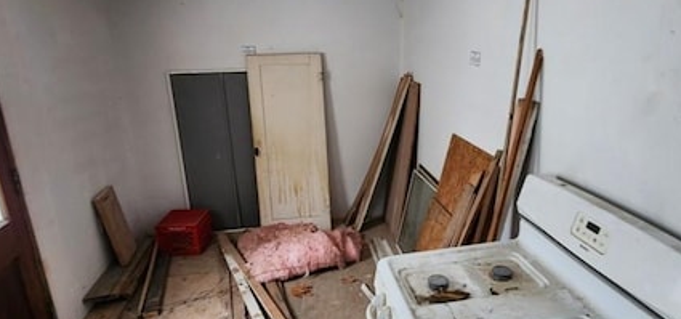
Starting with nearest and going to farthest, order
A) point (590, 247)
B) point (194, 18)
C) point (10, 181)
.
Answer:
point (590, 247)
point (10, 181)
point (194, 18)

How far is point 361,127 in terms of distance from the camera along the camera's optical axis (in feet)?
12.8

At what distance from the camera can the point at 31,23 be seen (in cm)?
250

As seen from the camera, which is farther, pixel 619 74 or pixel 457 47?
pixel 457 47

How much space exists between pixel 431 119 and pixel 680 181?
6.95ft

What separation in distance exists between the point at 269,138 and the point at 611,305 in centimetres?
302

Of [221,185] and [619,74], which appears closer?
[619,74]

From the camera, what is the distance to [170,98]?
3653 mm

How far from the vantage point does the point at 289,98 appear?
368 cm

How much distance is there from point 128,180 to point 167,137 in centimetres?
49

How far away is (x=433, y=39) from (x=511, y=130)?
1337mm

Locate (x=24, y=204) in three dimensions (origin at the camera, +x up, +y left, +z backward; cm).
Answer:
(-24, 170, -234)

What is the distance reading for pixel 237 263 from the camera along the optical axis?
3331 millimetres

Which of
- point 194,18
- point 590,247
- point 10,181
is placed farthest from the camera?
point 194,18

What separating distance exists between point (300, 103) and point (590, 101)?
262 centimetres

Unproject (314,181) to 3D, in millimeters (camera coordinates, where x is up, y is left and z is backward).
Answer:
(-212, 227, -3870)

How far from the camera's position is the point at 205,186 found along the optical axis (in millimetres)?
3904

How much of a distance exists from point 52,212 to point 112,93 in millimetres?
1236

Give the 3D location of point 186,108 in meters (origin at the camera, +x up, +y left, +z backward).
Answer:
(0.44, 1.32, -3.68)

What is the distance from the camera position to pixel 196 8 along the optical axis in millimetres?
3489

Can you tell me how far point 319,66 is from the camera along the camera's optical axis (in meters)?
3.62

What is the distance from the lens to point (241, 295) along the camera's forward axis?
9.77 ft
